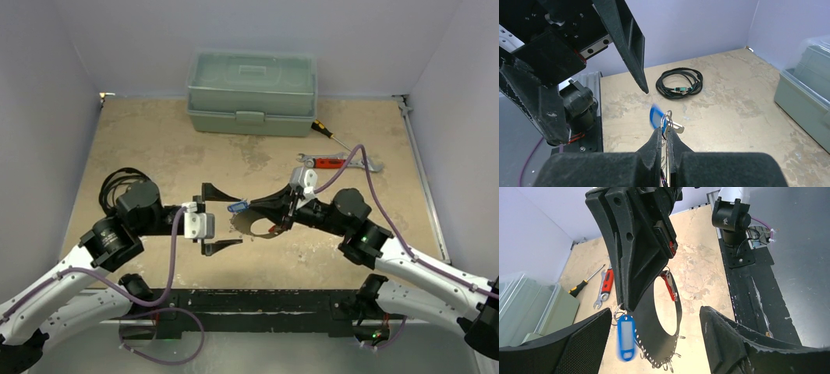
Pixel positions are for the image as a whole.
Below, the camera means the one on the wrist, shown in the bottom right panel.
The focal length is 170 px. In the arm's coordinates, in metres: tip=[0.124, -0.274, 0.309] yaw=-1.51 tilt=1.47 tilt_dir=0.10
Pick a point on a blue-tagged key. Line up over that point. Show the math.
Blue-tagged key: pixel (626, 342)
Where the gripper would land: (711, 364)
Error right in the image ≈ -0.053 m
Error up in the image ≈ -0.015 m, after correcting for the viewing angle (in raw pixels, the point is above the landing spot)
Image right, in the arm's axes = (cos(yaw), sin(yaw)) = (cos(-1.51), sin(-1.51)) = (0.061, -0.998)
Image up, in the arm's axes = (-sin(yaw), cos(yaw)) = (0.998, 0.061)
Move = error right · image right + error up · image up = -0.053 · (0.061, -0.998) + (-0.015) · (0.998, 0.061) = (-0.018, 0.052) m
Goal = tip + move = (0.124, -0.274) + (-0.018, 0.052) = (0.106, -0.222) m
Length of the move = √((-0.018)² + 0.052²) = 0.055 m
Lined up already (within 0.02 m)? 0.055 ≥ 0.02, so no
